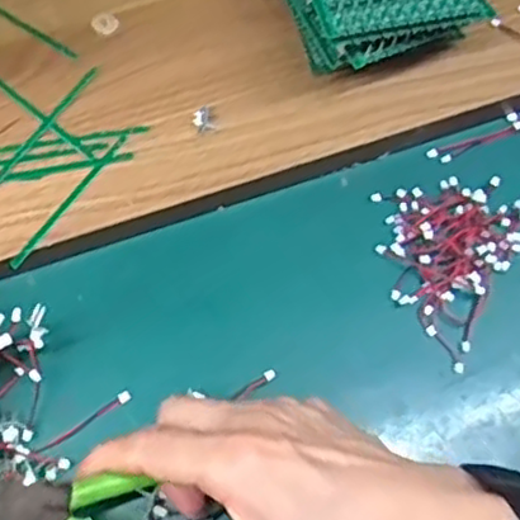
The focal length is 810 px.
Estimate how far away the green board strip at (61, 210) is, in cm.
41.8
